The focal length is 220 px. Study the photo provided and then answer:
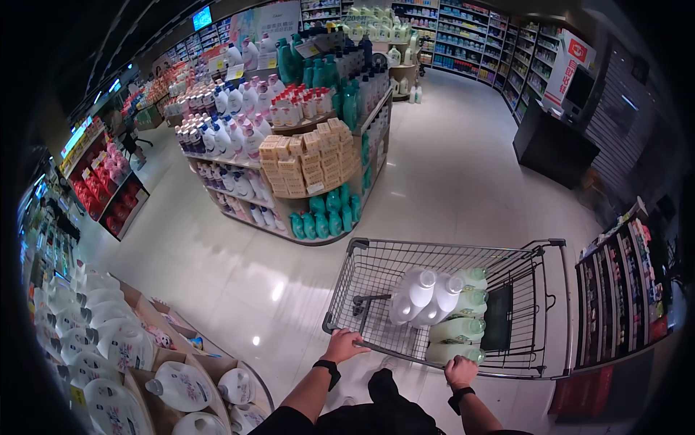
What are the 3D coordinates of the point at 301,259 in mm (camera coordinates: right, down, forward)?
(-437, 250, 1647)

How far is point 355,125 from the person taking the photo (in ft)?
3.82

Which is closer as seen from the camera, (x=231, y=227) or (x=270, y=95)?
(x=270, y=95)

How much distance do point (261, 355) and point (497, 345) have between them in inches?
55.09

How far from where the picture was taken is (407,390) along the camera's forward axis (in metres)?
1.05

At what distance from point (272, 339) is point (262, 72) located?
1666 mm

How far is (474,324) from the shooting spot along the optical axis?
2.122 ft

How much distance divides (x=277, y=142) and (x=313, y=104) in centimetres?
25.6

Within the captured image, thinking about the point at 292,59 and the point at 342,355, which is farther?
the point at 292,59

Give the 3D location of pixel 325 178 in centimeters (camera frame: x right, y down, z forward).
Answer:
(-17.3, -24.7, 113.4)

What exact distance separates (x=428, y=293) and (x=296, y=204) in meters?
1.01

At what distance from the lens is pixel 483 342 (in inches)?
28.20

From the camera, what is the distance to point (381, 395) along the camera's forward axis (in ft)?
3.08

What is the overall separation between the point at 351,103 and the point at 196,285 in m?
1.84

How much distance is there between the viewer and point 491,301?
786mm

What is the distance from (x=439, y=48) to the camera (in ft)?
14.18

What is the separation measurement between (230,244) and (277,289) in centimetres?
62.0

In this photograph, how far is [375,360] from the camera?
4.088 feet

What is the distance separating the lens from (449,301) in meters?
0.70

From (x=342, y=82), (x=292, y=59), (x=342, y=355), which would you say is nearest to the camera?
(x=342, y=355)

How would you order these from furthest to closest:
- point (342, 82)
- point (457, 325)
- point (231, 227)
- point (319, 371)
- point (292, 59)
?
point (231, 227)
point (342, 82)
point (292, 59)
point (457, 325)
point (319, 371)

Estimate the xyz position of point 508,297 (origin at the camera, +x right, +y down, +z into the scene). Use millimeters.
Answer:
(589, 279, 700)

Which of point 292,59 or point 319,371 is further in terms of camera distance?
point 292,59
